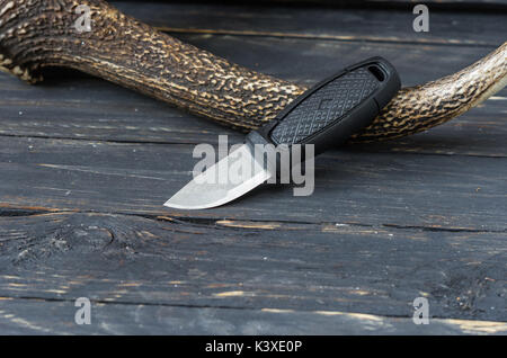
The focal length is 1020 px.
The camera is separated from the knife located at column 298, row 128 by 52.1 centimeters.
By my estimate, pixel column 245, row 180 is 51.9 centimeters from the camera.
The distance from the camera to the steel blade located at column 216, row 184 is 52.2 centimeters.
Relative to the camera, pixel column 109, row 242 sits at a depth of 50.1 centimeters.
The depth of pixel column 479, row 136 is 57.1 centimeters.
The direct distance between the steel blade located at column 216, row 184 and the knife located at column 298, row 128 works out to 5.0 centimeters.
